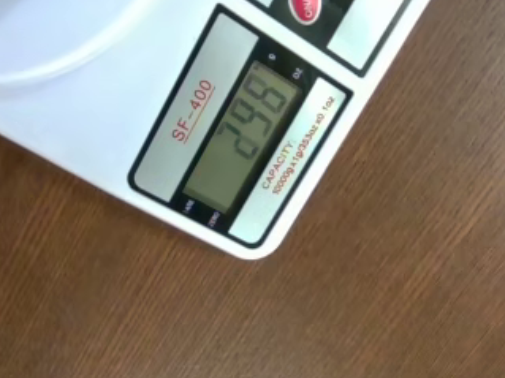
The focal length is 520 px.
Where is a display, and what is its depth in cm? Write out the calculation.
Location: (268, 94)
Edges: (204, 203), (279, 74)
Apparent span = √((279 − 204)² + (203 − 74)²) = 149 px
Actual span ≈ 5.2 cm
Depth = focal length × actual span / apparent span = 520 × 5.2 / 149 = 18.1 cm
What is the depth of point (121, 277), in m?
0.214
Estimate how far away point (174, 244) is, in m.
0.211
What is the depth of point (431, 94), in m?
0.200
